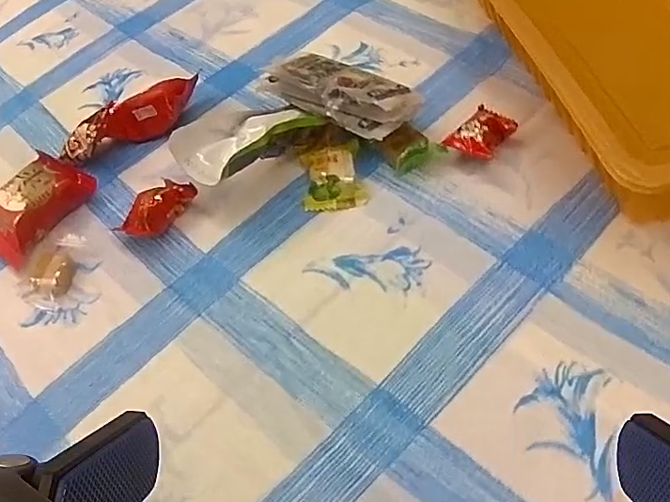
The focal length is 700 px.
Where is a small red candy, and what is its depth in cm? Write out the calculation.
Location: (156, 208)
Edge pixels: (130, 236), (181, 181)
Span in pixels = √((181 - 130)² + (236 - 181)²) = 75 px
True span ≈ 3.9 cm
Distance from the camera = focal length · true span / span in pixels = 700 · 3.9 / 75 = 36.4 cm
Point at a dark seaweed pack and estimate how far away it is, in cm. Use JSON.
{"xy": [348, 94], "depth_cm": 34.6}
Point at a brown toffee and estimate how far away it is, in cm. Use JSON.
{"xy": [51, 274], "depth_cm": 33.0}
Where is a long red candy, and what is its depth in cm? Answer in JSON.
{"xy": [130, 116], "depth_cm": 38.6}
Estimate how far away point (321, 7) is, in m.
0.470
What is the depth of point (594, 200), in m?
0.344
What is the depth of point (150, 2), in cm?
50.3
